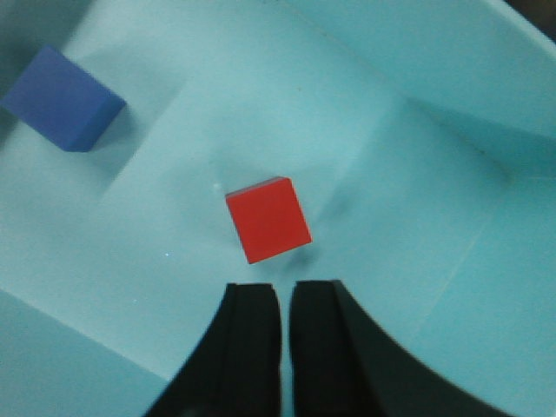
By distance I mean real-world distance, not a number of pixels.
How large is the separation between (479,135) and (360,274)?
11.3cm

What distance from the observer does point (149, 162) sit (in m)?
0.251

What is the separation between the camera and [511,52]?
17.8cm

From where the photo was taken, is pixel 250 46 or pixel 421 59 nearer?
pixel 421 59

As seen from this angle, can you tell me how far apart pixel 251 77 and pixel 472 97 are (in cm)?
12.3

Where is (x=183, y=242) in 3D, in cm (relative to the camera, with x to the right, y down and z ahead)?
(-5.6, 3.0, 25.7)

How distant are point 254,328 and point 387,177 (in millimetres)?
204

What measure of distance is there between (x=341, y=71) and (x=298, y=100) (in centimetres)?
3.3

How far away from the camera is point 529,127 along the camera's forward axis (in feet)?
0.743

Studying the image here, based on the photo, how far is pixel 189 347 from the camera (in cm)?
26.3

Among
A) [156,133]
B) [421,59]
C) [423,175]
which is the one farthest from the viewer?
[423,175]

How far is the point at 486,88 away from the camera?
216 mm

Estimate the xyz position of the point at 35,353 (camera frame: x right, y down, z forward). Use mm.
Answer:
(-120, 79, 215)

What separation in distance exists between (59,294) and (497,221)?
270 mm

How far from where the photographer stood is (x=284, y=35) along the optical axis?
259mm

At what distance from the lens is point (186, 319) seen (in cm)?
26.1

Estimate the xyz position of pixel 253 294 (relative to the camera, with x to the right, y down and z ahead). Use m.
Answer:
(-0.006, 0.024, 0.103)

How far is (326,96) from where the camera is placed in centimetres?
26.5

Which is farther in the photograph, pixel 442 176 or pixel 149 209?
pixel 442 176

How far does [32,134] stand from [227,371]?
0.216 meters

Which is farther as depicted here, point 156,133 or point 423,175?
point 423,175

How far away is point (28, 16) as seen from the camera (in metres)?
0.235

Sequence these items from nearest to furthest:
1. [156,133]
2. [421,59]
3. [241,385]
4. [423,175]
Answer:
[241,385] → [421,59] → [156,133] → [423,175]
